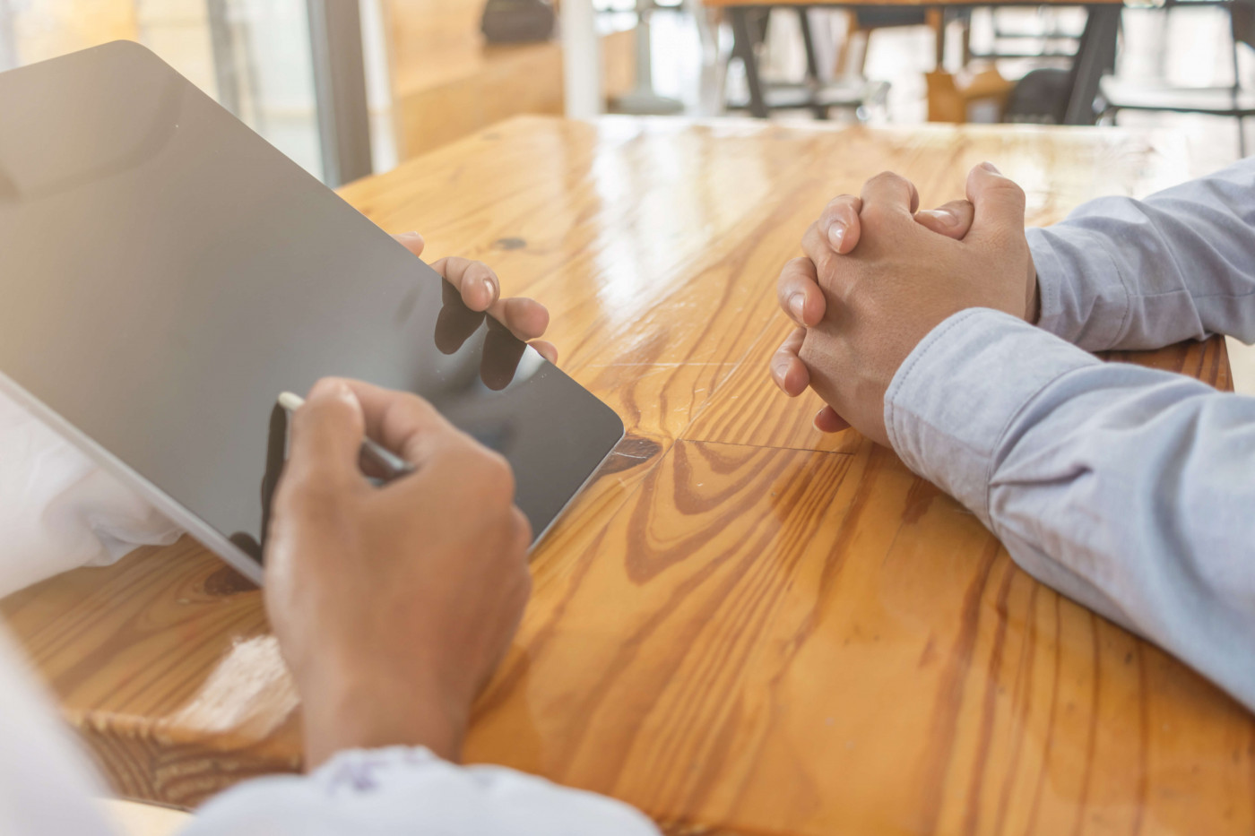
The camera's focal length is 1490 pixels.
depth of the shirt cuff at (970, 398) (millimeters) ... 640
